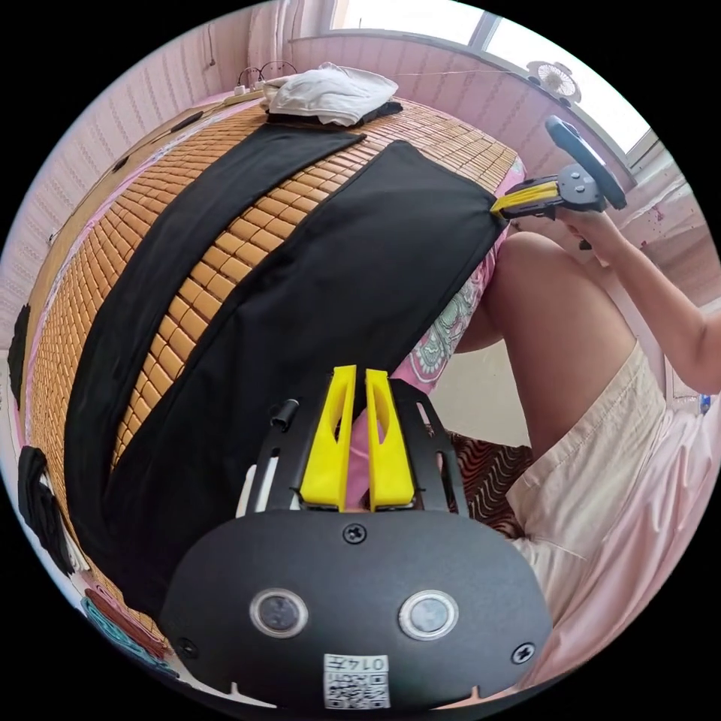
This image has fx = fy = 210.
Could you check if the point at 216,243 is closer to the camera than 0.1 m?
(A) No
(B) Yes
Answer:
A
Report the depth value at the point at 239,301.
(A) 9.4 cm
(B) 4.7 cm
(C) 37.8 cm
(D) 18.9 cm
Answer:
D
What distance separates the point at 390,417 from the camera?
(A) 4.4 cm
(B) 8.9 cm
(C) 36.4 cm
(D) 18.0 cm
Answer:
B
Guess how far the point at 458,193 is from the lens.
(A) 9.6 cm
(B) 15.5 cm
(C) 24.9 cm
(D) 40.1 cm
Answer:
C
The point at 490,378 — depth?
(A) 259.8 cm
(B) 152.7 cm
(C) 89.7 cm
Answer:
C
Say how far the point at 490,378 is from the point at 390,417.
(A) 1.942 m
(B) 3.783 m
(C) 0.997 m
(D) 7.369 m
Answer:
C
